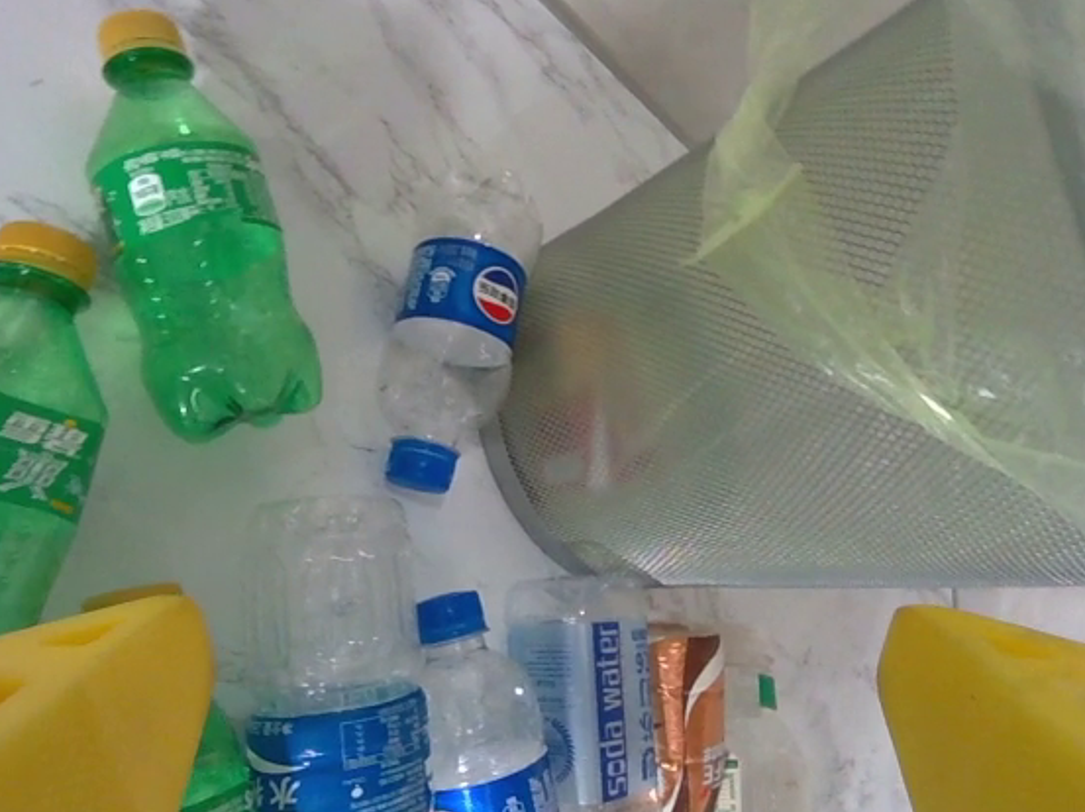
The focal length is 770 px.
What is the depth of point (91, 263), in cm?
25.4
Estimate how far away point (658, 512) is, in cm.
34.1
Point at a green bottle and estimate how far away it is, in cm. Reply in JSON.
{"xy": [171, 167], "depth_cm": 26.4}
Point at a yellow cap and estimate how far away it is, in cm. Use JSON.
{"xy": [40, 246], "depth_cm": 24.1}
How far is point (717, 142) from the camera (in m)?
0.288
